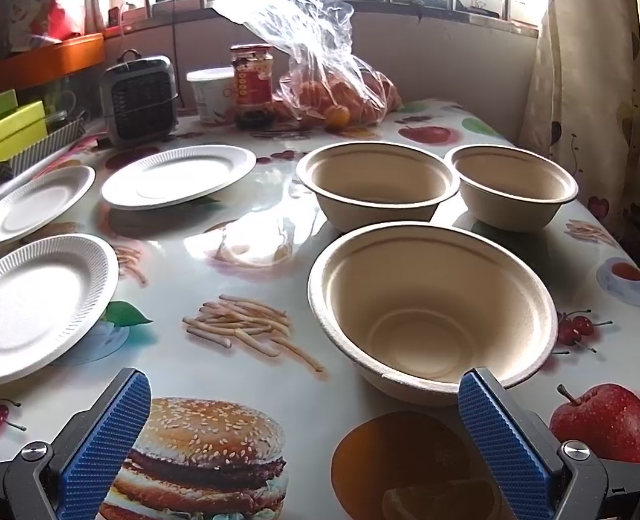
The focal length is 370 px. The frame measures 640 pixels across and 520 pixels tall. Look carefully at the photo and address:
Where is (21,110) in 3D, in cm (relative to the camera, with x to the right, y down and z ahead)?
(-55.8, -28.6, 49.2)

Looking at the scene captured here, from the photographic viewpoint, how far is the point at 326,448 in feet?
0.524

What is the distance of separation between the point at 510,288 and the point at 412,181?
15.9 centimetres

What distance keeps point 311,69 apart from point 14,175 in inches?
21.49

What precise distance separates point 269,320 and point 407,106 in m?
0.607

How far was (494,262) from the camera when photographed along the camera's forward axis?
0.213 metres

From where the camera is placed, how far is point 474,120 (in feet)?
1.917

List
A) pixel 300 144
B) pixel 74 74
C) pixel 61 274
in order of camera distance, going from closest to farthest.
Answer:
pixel 61 274, pixel 300 144, pixel 74 74

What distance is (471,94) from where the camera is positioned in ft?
2.443

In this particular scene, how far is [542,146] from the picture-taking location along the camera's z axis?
0.711 meters

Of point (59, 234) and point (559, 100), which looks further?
point (559, 100)

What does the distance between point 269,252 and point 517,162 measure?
274 mm

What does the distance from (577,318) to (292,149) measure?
384 mm

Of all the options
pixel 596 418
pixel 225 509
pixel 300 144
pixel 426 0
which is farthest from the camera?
pixel 426 0

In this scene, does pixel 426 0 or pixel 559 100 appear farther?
pixel 426 0

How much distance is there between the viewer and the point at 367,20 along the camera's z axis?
675 mm

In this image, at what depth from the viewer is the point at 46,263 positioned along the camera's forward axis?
270mm

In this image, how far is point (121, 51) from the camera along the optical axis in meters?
0.715

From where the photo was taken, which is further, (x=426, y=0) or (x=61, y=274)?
(x=426, y=0)

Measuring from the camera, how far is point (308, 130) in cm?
54.9

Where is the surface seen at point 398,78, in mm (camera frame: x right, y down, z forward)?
(176, -398, 739)

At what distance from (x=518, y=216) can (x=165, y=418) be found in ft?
0.949

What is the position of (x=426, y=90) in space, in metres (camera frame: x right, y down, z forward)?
(0.241, -0.378, 0.749)
